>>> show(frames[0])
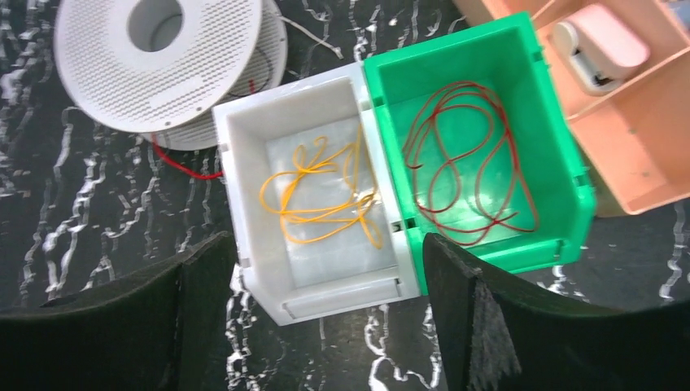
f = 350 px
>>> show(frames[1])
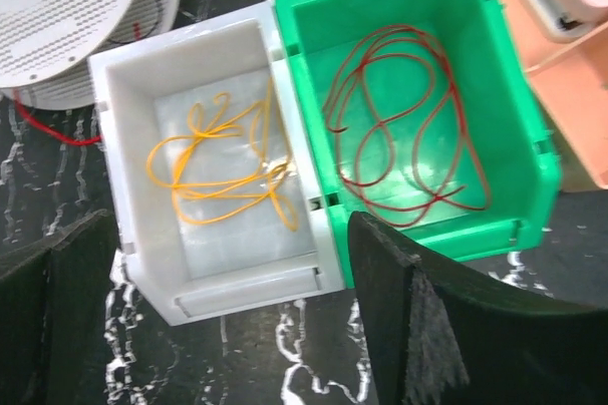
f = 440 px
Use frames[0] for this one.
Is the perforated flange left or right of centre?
left

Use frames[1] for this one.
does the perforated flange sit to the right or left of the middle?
left

